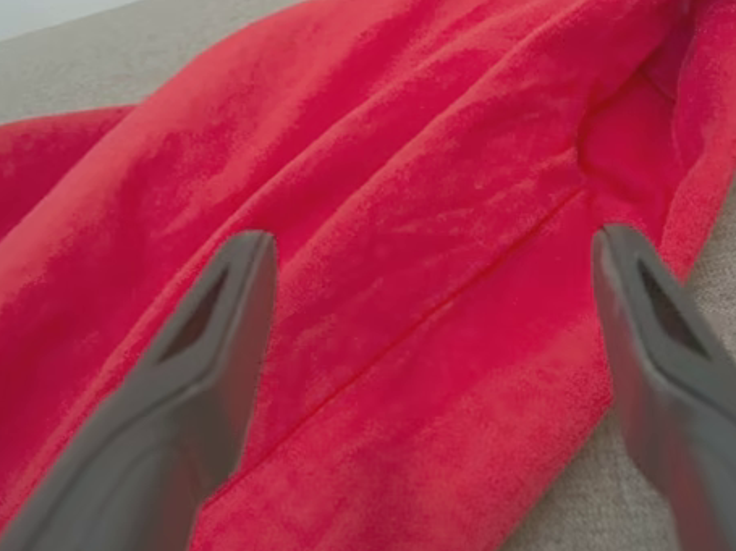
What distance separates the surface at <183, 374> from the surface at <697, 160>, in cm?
Around 14.1 centimeters.

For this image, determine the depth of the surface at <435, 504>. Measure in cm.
Somewhere near 16.1 centimeters.

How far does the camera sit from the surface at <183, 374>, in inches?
I'd estimate 3.4 inches.

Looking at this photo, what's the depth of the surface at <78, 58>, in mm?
387 millimeters.

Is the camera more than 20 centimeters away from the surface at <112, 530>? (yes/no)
No.

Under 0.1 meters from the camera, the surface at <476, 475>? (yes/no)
No.

